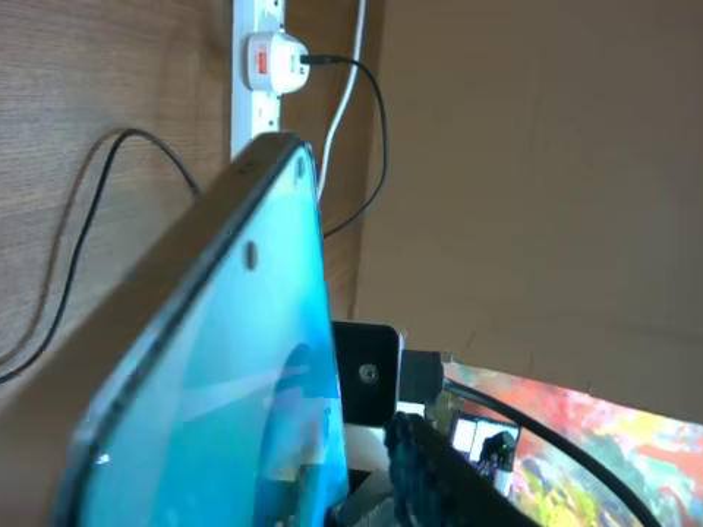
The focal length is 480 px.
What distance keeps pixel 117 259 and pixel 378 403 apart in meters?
0.24

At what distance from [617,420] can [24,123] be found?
8.292 feet

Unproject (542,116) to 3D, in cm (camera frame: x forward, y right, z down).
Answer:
(71.9, 28.2, -21.8)

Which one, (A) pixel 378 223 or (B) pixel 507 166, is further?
(A) pixel 378 223

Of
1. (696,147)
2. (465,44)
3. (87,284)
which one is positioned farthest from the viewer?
(465,44)

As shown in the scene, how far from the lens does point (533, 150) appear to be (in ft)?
2.41

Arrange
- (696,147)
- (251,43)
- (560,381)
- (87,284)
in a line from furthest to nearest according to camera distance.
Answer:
(560,381) > (696,147) > (251,43) > (87,284)

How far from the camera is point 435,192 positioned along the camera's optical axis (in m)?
0.82

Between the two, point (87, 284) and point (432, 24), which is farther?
point (432, 24)

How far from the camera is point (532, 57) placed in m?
0.70

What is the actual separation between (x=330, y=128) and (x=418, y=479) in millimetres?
614

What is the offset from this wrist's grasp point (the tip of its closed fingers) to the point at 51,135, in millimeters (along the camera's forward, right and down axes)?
(180, -174, -111)

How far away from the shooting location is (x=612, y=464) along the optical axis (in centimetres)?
226.2

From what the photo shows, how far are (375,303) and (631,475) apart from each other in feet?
6.61

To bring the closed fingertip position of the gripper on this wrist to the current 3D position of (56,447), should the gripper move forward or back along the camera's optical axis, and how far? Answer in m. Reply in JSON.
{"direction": "back", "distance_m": 0.061}

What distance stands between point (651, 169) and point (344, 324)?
65.7 cm

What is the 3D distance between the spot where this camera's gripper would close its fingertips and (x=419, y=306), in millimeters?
809

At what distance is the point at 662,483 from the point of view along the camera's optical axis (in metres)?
2.20

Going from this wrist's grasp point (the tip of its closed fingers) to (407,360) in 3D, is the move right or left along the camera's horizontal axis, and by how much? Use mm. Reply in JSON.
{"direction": "right", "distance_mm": 30}

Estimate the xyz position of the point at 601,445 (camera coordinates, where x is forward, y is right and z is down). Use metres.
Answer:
(2.261, 1.161, 0.851)

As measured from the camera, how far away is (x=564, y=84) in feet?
2.29

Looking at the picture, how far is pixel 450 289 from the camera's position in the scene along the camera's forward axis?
0.86 meters

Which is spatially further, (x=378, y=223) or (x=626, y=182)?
(x=378, y=223)

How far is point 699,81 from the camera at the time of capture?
0.64m

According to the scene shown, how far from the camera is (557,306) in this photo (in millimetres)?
787

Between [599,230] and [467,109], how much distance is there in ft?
0.89

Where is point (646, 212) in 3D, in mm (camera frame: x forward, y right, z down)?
(701, 422, -72)
